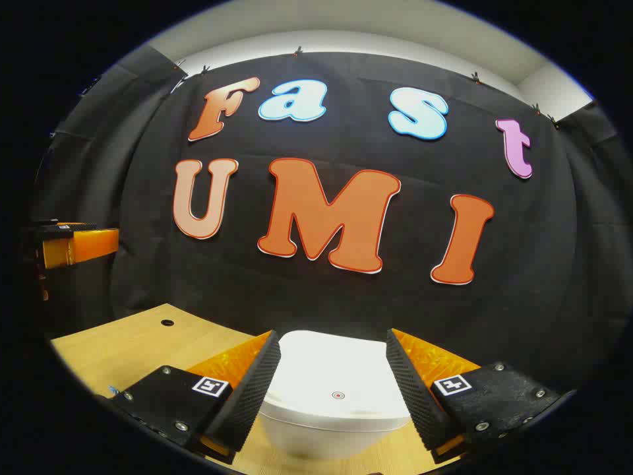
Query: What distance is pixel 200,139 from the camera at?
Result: Around 58.1 cm.
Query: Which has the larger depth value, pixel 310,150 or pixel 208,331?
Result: Pixel 208,331 is further.
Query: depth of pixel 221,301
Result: 67.2 cm.
